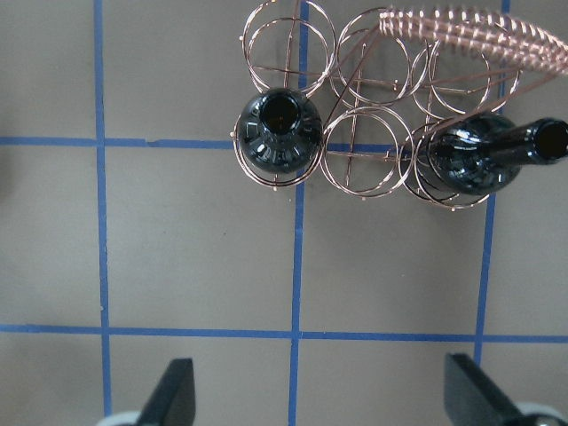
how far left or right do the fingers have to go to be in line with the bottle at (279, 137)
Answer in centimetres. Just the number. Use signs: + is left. 1.7
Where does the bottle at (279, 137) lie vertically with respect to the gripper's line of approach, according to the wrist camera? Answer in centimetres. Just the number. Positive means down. -9.7
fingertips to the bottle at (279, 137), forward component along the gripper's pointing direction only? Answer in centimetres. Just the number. 10.1
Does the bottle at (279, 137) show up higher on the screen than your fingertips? yes
